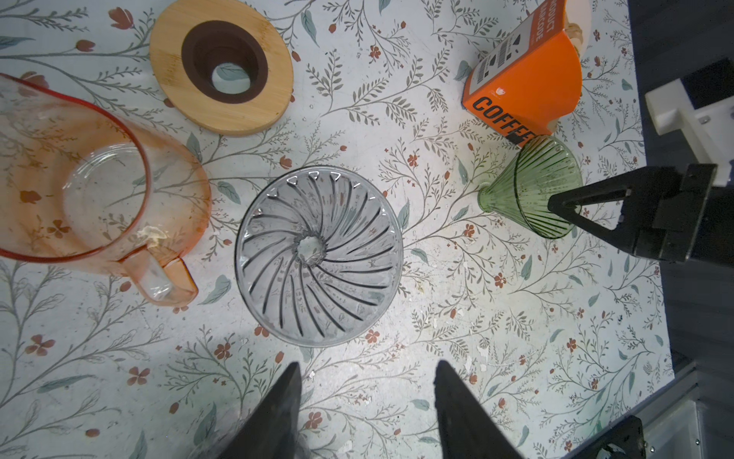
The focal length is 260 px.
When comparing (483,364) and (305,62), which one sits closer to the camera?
(305,62)

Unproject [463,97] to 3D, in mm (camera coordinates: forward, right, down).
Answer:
(312, 116, -149)

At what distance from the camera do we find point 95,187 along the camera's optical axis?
19.1 cm

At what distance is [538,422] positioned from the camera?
34.4cm

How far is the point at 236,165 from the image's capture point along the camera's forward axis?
0.226 metres

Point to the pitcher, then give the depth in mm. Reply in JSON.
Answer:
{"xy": [79, 178], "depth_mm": 188}

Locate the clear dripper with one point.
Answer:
(318, 255)

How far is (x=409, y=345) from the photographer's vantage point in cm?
28.0

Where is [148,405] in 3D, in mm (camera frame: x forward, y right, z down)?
(199, -170, 127)

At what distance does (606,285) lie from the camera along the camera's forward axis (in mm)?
404

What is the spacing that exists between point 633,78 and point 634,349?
0.432 meters

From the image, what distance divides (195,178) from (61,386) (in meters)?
0.166

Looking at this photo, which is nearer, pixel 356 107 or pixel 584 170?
pixel 356 107

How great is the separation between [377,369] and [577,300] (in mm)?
322

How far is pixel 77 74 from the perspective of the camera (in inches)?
7.49

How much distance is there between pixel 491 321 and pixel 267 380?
0.261 metres

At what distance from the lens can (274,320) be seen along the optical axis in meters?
0.161

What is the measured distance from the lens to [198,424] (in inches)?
8.28

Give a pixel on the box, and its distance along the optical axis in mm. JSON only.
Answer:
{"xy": [524, 79], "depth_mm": 258}

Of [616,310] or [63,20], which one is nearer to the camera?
[63,20]
